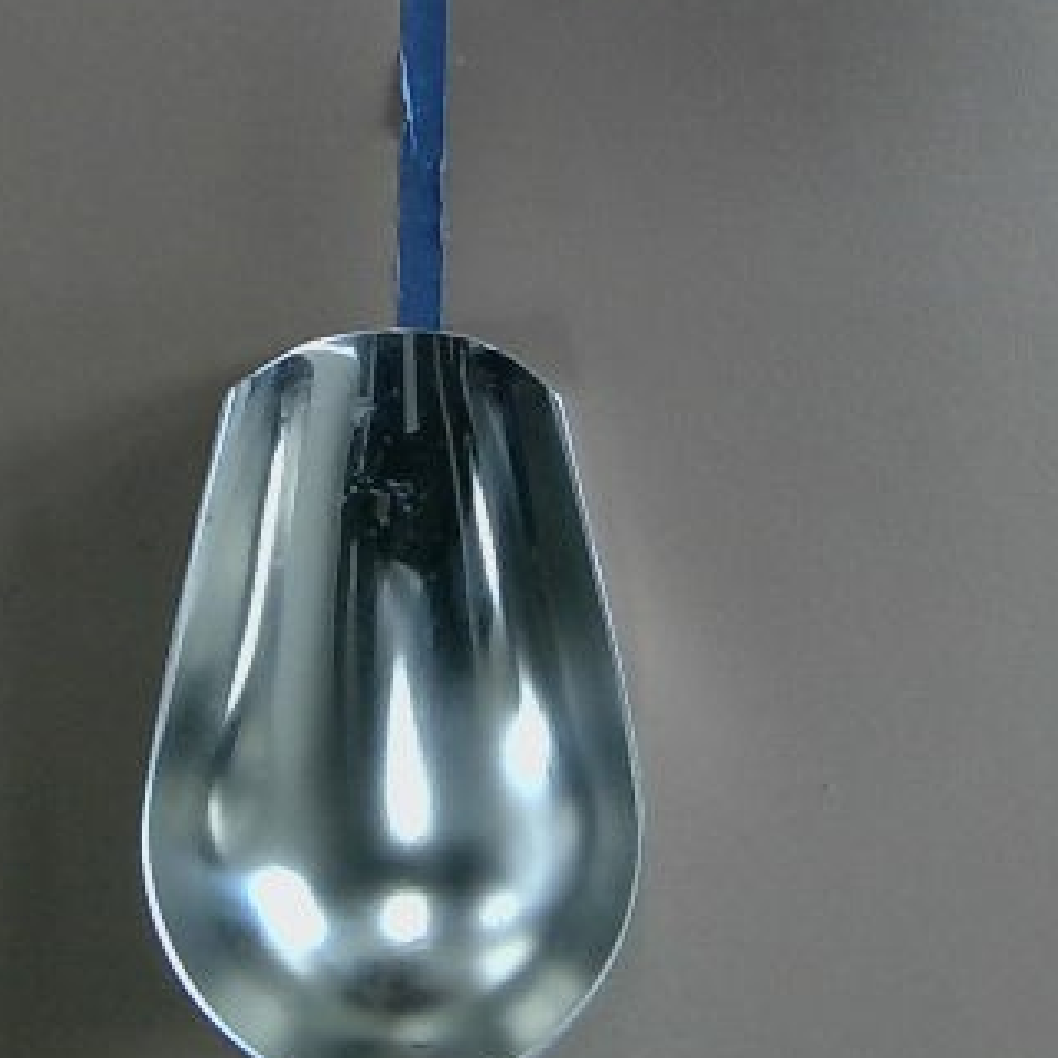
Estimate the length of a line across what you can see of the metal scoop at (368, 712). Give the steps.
Real size ≈ 9.5 cm
Edges: (164, 684), (632, 750)
Size in pixels = sqrt((632 - 164)^2 + (750 - 684)^2) = 473 px
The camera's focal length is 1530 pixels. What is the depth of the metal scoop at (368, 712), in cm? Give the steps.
Distance from the camera = focal length * real size / size in pixels = 1530 * 9.5 / 473 = 30.7 cm
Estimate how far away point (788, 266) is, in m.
0.326
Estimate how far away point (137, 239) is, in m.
0.342
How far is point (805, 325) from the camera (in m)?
0.326
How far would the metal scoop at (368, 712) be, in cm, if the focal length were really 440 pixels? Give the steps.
Distance from the camera = focal length * real size / size in pixels = 440 * 9.5 / 473 = 8.8 cm
